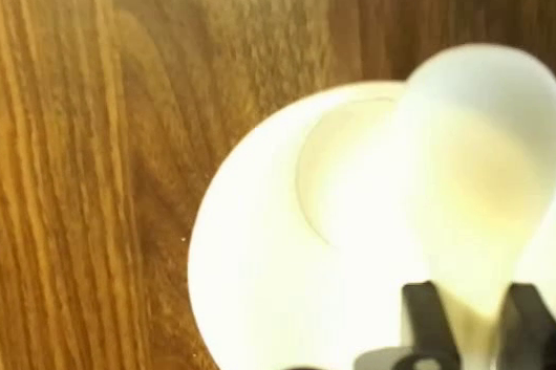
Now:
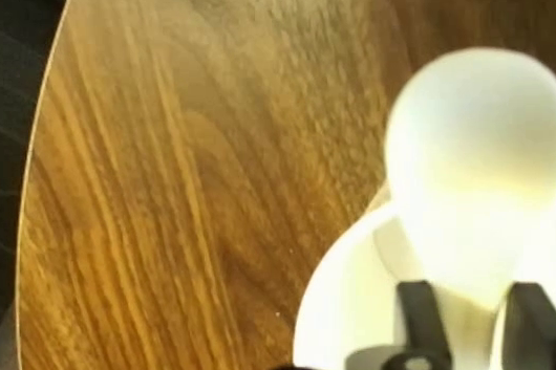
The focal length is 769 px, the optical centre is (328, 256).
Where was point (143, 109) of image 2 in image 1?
out of view
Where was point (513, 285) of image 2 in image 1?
moved
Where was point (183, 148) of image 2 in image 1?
[109, 49]
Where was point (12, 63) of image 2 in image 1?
out of view
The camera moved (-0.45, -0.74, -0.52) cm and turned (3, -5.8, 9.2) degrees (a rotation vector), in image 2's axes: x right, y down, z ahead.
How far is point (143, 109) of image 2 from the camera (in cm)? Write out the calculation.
In image 1: out of view, so can't triangulate
Depth by eye ≈ 28.4 cm
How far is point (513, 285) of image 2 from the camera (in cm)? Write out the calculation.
In image 1: it moved, so can't triangulate
Depth by eye ≈ 16.6 cm
